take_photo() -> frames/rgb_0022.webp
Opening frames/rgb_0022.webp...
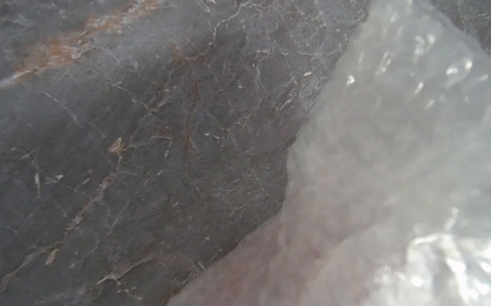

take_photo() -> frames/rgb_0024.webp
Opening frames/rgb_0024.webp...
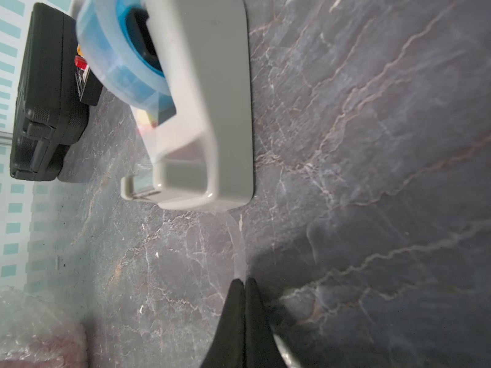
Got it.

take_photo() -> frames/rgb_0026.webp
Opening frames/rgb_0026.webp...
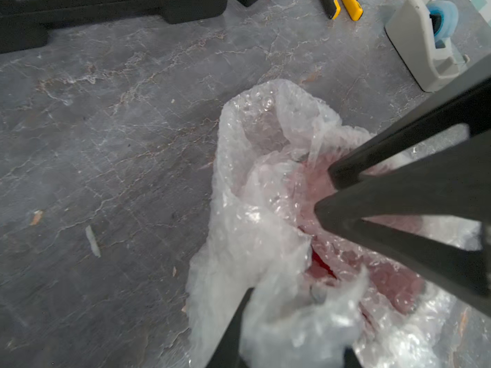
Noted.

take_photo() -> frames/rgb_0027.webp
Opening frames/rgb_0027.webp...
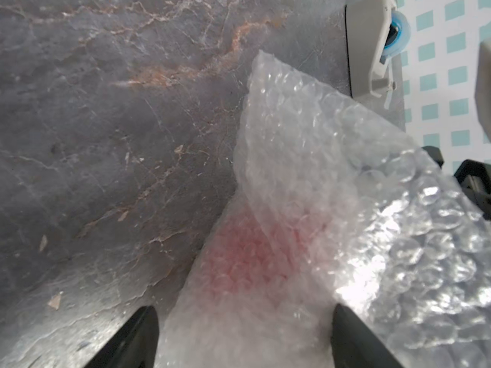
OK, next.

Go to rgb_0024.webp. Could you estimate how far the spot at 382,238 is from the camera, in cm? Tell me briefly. About 7.1 cm.
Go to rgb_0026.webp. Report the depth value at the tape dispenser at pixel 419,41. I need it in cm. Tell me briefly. 27.0 cm from the camera.
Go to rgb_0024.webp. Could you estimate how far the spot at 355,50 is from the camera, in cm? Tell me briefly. That's 8.1 cm.
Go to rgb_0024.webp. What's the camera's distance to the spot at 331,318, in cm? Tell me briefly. The depth is 7.9 cm.
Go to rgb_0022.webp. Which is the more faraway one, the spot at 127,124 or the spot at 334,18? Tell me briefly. The spot at 334,18 lies farther out.
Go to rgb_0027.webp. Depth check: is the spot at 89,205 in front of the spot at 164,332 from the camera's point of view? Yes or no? Yes.
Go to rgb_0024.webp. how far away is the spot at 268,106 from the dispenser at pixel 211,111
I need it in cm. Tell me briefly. Looks like 3.2 cm.
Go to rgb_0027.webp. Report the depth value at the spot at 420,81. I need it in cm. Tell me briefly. I'd estimate 57.8 cm.
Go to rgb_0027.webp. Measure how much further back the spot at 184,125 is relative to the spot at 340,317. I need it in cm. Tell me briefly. Looks like 6.4 cm.
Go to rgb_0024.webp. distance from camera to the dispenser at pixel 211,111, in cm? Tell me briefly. Roughly 9.0 cm from the viewpoint.
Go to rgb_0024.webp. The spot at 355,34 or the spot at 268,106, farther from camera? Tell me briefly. It would be the spot at 268,106.
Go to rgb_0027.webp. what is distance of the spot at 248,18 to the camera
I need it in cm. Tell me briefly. The depth is 19.4 cm.
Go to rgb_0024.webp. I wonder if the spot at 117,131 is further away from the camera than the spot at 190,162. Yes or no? Yes.
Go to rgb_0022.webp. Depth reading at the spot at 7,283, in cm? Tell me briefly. That's 10.7 cm.
